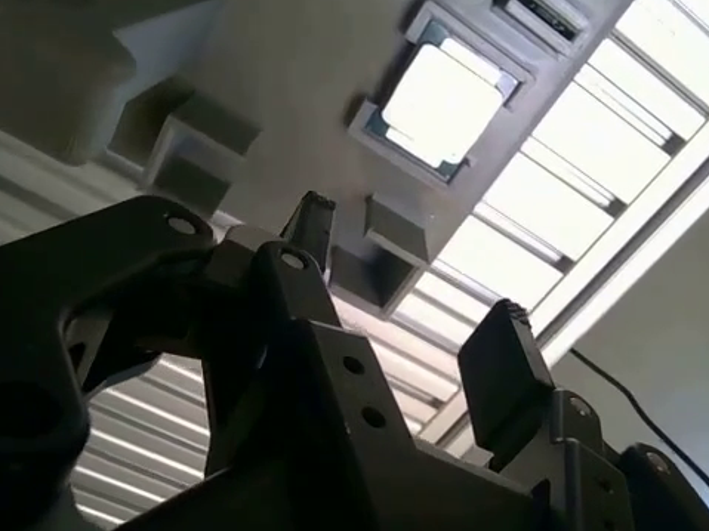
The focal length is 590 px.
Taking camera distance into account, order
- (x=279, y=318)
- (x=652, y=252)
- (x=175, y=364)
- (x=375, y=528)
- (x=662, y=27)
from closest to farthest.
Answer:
(x=375, y=528) < (x=279, y=318) < (x=662, y=27) < (x=652, y=252) < (x=175, y=364)

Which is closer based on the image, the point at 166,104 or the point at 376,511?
the point at 376,511

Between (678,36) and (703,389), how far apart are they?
143.3 cm

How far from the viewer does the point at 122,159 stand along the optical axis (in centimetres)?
29.5

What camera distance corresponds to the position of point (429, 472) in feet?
0.243

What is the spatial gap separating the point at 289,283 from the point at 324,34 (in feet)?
0.609

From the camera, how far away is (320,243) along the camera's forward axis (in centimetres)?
12.6

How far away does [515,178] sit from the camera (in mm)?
291

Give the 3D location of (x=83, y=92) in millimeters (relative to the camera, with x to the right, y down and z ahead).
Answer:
(-60, -38, 135)

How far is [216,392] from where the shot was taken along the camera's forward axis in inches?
4.01

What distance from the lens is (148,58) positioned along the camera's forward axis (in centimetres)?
18.0

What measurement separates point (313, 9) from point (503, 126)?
0.098 m

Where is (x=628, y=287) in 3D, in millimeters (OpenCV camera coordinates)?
(152, 12, 316)

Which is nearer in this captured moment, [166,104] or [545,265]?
[166,104]

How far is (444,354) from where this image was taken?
346 millimetres

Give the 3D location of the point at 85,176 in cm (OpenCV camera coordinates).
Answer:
(-13.3, -4.4, 30.0)

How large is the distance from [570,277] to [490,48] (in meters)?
0.135

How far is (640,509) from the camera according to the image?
9.9cm

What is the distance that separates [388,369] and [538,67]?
187 millimetres

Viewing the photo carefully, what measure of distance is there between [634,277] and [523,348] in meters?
0.216

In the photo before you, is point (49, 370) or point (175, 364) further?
point (175, 364)

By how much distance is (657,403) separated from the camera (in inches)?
56.52

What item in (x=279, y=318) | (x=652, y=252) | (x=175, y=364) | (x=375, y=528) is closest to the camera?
(x=375, y=528)
